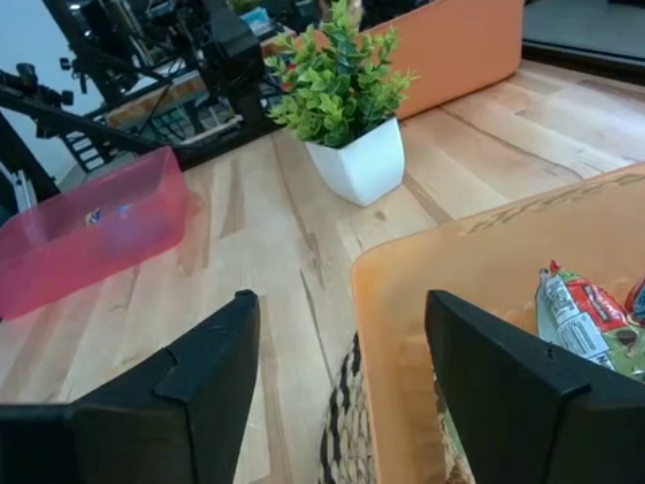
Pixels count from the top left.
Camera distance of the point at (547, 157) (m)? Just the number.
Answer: 0.375
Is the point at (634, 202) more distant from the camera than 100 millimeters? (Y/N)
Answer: Y
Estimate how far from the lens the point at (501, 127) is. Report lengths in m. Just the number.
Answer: 0.448
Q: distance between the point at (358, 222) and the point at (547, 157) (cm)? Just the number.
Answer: 17.0
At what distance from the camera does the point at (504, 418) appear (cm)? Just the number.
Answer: 7.4
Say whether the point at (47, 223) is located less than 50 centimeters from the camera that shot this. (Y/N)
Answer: N
